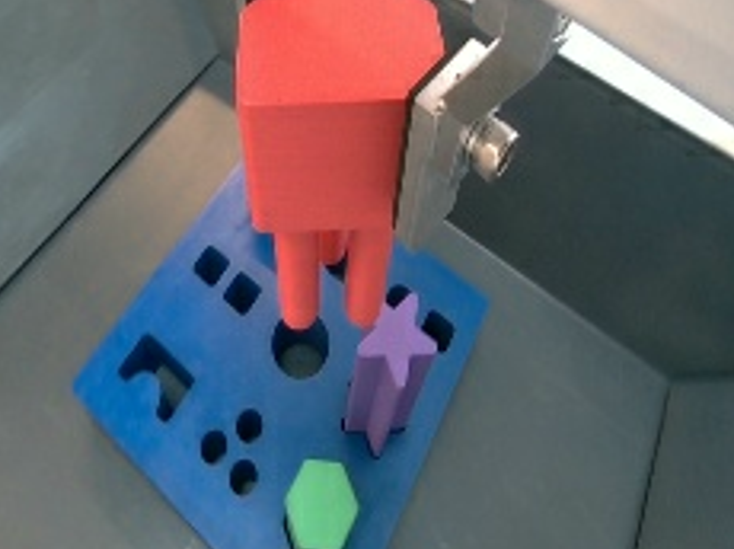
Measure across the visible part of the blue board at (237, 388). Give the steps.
True size: about 23.5 cm
Edges: (113, 331), (417, 472)
Size in the image = sqrt((417 - 113)^2 + (472 - 331)^2) = 335 px
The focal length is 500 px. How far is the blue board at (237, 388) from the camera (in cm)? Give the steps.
Depth = focal length * true size / size in the image = 500 * 23.5 / 335 = 35.1 cm
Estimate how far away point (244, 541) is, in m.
0.318
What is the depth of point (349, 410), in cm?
32.5
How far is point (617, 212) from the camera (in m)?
0.387
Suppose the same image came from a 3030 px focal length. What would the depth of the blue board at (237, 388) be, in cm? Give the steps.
Depth = focal length * true size / size in the image = 3030 * 23.5 / 335 = 212.6 cm
